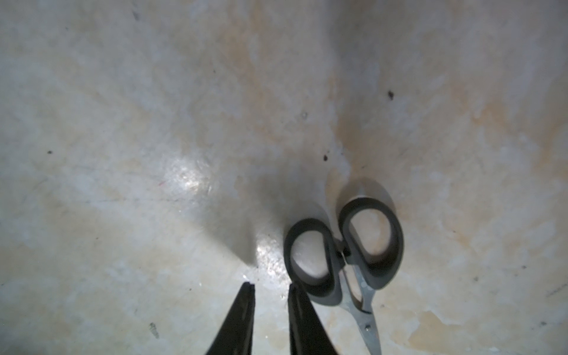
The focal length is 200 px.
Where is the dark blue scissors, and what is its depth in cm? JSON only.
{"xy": [330, 292], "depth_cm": 10.7}
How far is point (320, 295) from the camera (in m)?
0.11
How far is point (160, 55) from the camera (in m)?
0.08
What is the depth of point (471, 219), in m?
0.10
